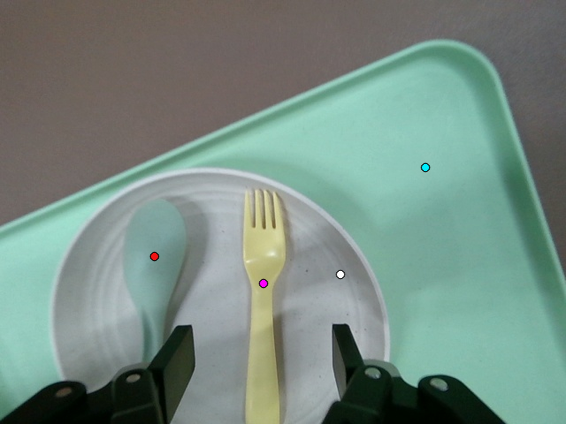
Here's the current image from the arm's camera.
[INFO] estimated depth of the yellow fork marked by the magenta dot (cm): 20.4
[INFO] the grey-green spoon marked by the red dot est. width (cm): 2.8
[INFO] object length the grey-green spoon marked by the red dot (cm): 7.8
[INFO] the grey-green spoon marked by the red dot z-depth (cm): 19.2
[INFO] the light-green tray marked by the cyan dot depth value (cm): 19.6
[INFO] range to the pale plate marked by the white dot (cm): 20.2
